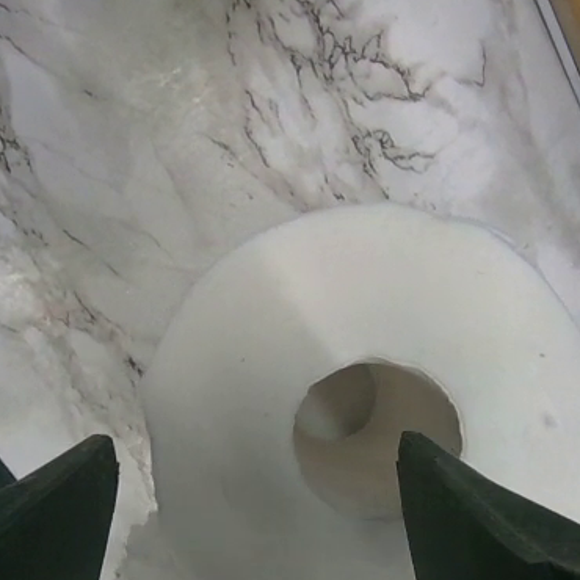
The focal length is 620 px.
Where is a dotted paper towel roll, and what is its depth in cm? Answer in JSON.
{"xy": [364, 323], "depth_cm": 14.2}
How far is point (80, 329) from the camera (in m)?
0.246
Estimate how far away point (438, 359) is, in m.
0.143
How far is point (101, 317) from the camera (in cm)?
24.7
